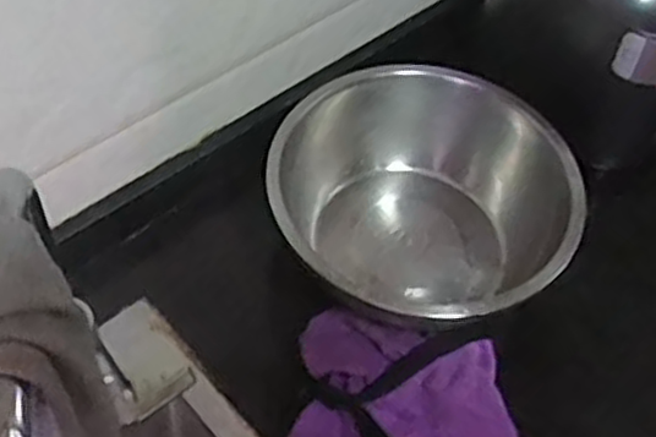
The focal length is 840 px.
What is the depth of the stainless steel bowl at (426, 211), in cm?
71.5
